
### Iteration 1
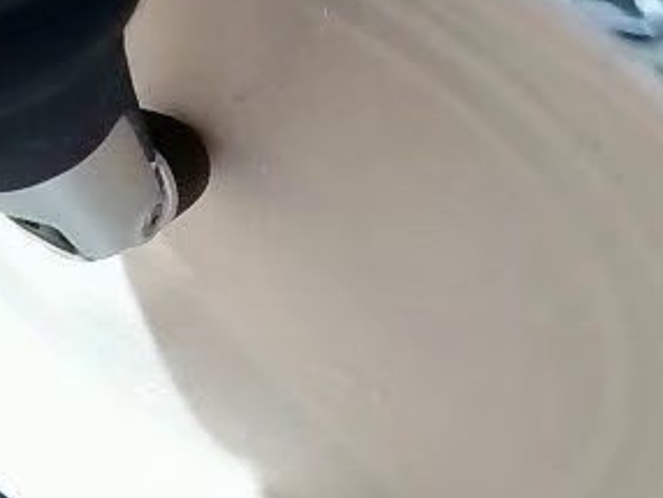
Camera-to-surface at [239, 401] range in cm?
Approx. 17.3 centimetres.
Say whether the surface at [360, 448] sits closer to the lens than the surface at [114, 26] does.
No.
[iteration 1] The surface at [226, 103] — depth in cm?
Approx. 10.2 centimetres.
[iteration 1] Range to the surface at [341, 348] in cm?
Approx. 14.1 centimetres.

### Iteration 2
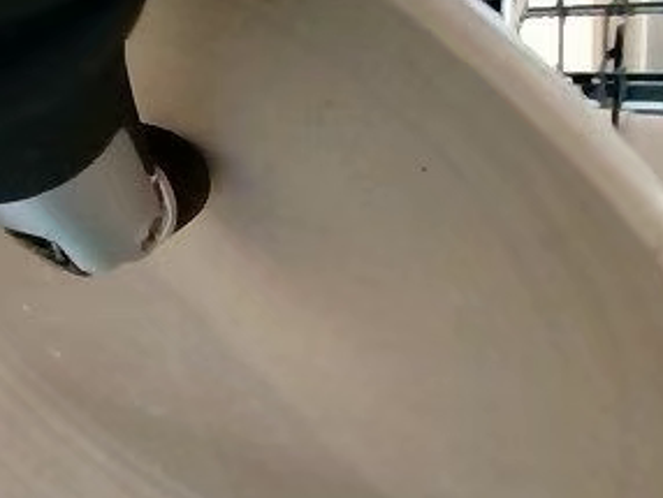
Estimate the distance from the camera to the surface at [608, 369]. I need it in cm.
Approx. 9.2 centimetres.
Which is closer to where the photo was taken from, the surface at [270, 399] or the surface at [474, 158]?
The surface at [474, 158].
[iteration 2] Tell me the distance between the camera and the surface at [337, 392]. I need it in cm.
Approx. 13.5 centimetres.
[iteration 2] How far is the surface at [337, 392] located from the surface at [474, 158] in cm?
Approx. 6.6 centimetres.
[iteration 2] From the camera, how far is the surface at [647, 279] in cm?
Approx. 7.7 centimetres.
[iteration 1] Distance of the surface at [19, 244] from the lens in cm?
Approx. 15.8 centimetres.
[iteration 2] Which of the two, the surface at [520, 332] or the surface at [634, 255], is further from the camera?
The surface at [520, 332].
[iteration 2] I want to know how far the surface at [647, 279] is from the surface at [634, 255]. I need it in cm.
Approx. 0.4 centimetres.
